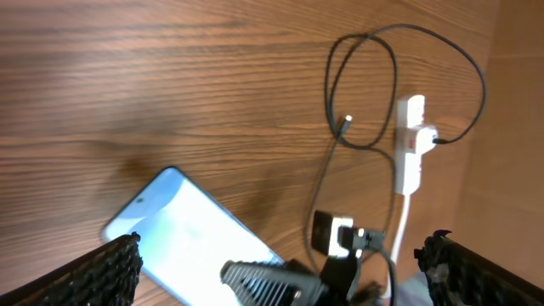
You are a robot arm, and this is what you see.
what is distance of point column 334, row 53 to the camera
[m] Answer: 0.407 m
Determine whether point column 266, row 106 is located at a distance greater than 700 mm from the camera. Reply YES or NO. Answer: NO
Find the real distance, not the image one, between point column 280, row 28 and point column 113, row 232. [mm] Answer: 288 mm
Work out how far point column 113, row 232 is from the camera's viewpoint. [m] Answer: 0.207 m
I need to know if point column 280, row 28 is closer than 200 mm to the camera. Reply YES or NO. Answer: NO
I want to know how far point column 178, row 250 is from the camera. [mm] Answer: 219 mm
